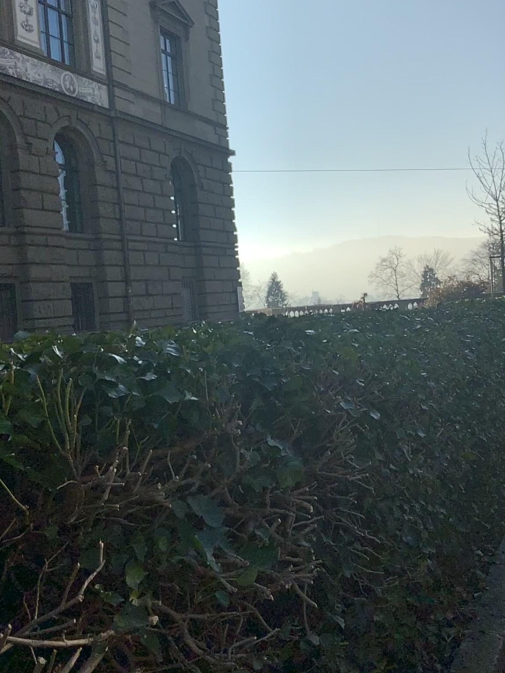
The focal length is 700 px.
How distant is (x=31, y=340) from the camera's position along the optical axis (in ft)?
4.06

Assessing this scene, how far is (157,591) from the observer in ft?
4.64

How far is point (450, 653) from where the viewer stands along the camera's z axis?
2.85m

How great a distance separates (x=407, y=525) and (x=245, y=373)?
120 centimetres

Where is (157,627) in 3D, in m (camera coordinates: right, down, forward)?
(-0.19, 0.57, 1.40)

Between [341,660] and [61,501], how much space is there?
0.93 metres

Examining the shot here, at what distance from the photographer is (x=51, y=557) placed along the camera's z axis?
1154 mm

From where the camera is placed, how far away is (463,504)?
398 cm

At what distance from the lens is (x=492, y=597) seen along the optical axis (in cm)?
336

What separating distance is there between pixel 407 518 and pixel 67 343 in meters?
1.80

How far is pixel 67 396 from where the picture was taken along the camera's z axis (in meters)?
1.21

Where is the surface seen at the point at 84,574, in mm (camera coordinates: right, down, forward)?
(-296, 418, 1253)

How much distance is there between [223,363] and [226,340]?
5.7 inches

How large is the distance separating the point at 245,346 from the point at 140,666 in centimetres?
88

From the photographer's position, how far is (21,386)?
1150mm

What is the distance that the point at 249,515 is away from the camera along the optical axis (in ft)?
5.54

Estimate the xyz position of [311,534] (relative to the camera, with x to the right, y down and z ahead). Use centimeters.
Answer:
(16, 53, 193)
